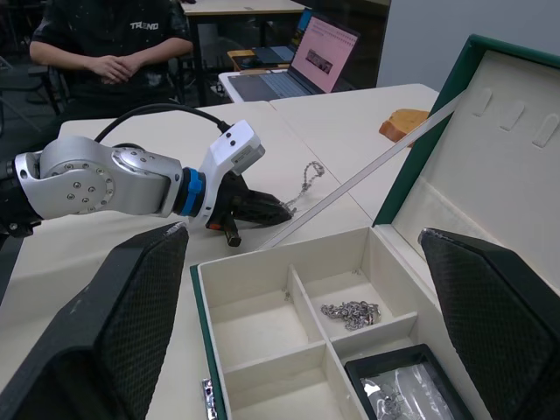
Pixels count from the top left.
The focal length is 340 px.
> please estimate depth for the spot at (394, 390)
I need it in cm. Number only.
24.4
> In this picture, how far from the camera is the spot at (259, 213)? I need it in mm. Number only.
374
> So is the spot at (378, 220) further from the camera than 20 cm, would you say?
Yes.
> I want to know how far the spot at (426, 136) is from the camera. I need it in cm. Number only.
27.7
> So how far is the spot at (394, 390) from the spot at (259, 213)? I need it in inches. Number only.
8.2
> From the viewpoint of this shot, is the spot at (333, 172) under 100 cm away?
Yes.
